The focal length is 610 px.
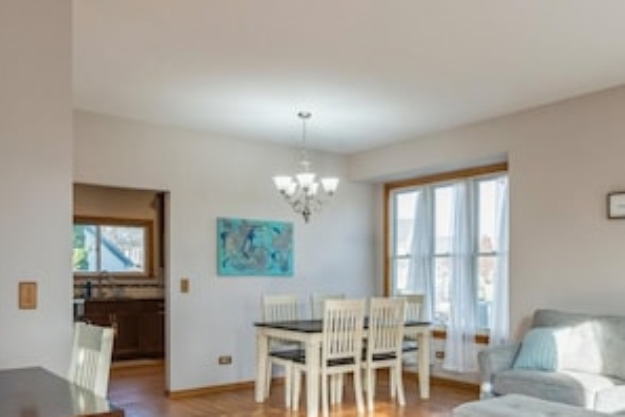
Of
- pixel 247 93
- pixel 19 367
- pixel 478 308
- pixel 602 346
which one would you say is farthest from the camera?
pixel 478 308

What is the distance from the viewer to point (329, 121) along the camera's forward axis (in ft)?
18.7

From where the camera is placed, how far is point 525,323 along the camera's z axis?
496 cm

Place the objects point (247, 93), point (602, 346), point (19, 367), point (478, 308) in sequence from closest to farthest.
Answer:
point (19, 367), point (602, 346), point (247, 93), point (478, 308)

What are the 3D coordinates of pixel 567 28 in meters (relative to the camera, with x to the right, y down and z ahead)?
(1.47, -1.02, 3.49)

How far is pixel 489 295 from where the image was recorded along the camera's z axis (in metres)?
5.83

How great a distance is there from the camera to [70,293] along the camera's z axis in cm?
316

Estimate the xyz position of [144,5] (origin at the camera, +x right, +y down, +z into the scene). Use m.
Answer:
(-0.86, -1.04, 3.44)

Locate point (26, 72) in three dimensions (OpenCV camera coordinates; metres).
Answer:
(-1.34, -0.63, 3.15)

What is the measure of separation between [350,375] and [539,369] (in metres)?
2.69

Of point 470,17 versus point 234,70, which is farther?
point 234,70

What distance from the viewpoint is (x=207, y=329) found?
597 centimetres

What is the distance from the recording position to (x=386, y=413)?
15.7ft

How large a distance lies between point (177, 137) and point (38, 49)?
9.26 ft

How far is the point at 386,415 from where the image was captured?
15.5 ft

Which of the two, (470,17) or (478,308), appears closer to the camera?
(470,17)

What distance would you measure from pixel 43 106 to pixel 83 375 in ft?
4.44

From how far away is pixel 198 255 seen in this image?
6.00m

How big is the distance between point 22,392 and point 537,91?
4.06m

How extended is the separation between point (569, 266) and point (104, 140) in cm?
413

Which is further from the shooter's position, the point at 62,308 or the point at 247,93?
the point at 247,93

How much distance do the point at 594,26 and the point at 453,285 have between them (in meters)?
3.25

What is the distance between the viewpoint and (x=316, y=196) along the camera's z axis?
6.82m
